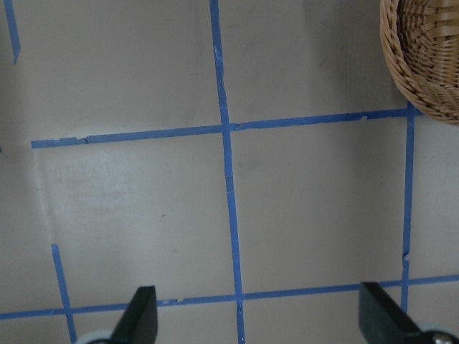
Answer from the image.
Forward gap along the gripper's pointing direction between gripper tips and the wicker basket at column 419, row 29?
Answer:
Roughly 25.3 centimetres.
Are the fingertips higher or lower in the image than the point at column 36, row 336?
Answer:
Higher.
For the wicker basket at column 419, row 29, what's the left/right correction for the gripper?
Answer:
Right 20.9 centimetres.
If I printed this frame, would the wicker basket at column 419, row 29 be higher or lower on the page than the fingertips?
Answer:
Higher.
